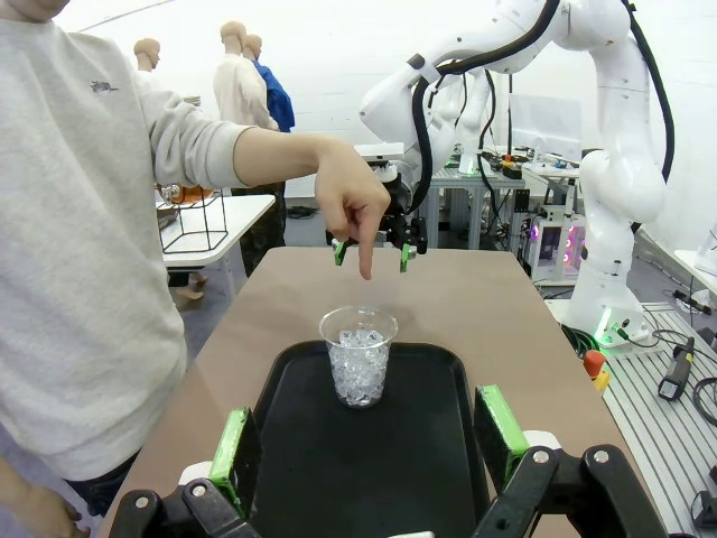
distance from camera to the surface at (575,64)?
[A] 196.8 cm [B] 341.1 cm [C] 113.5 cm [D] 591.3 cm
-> [B] 341.1 cm
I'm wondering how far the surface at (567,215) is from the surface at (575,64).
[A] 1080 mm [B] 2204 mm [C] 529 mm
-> [B] 2204 mm
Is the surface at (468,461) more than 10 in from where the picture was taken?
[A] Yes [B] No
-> [A] Yes
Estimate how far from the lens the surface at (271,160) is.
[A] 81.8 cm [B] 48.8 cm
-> [B] 48.8 cm
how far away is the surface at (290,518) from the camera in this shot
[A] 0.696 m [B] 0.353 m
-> [B] 0.353 m
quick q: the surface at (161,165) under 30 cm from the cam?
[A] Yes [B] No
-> [B] No
